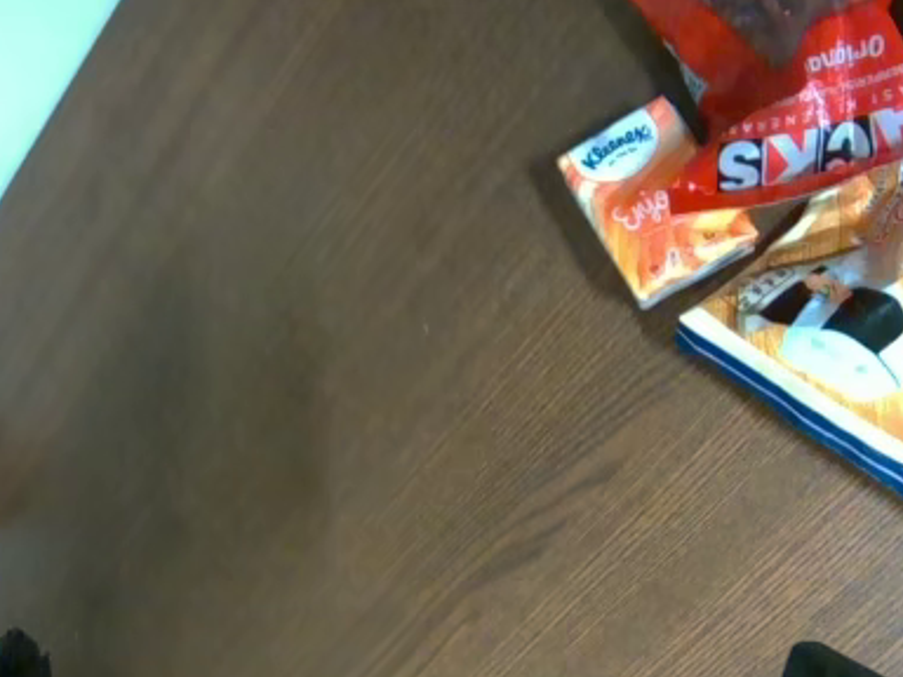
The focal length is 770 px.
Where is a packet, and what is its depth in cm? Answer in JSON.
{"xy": [664, 247], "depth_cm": 31.4}
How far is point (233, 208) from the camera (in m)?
0.44
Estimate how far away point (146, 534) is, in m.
0.45
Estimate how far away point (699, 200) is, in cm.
27.9
